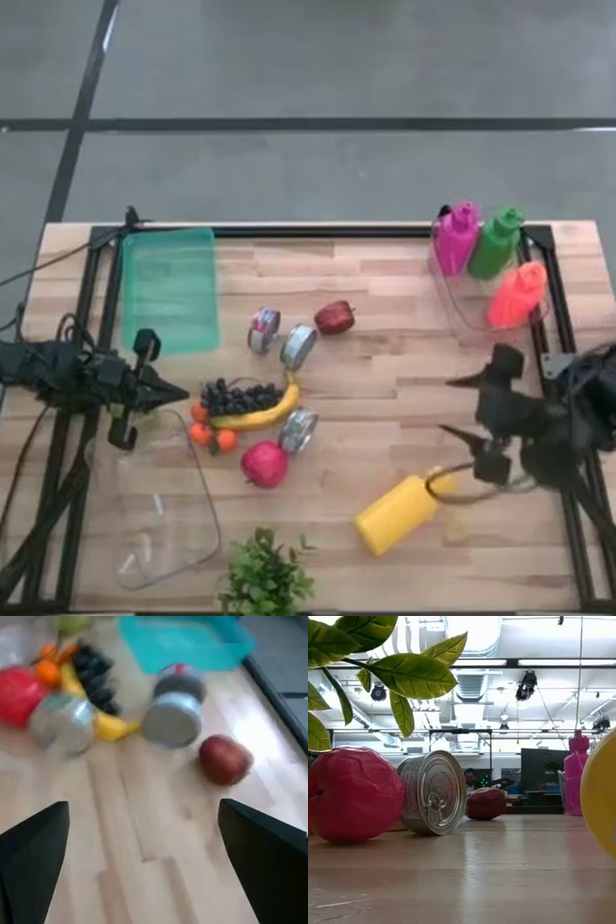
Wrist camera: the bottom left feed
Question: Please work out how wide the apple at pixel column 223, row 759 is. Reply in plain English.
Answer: 3.0 inches

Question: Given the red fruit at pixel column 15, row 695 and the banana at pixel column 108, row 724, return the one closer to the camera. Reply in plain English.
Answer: The red fruit is nearer the lens.

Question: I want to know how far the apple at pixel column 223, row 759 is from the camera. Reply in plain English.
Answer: The camera is 15.1 inches from the apple at pixel column 223, row 759.

